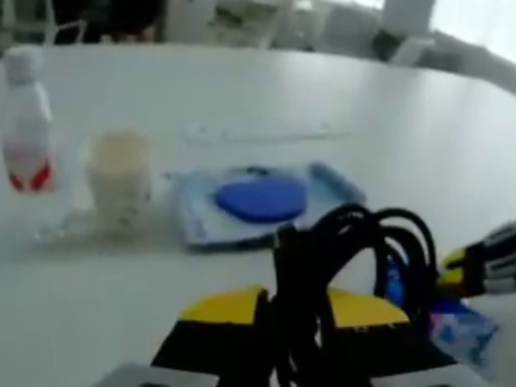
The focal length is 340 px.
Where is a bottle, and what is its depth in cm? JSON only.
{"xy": [27, 119], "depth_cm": 19.8}
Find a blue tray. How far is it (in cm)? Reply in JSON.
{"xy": [210, 227], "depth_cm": 31.4}
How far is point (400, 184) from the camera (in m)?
0.481
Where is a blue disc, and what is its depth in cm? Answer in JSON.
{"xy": [264, 199], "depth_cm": 36.7}
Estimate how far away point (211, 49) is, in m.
0.968
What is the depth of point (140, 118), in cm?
49.9
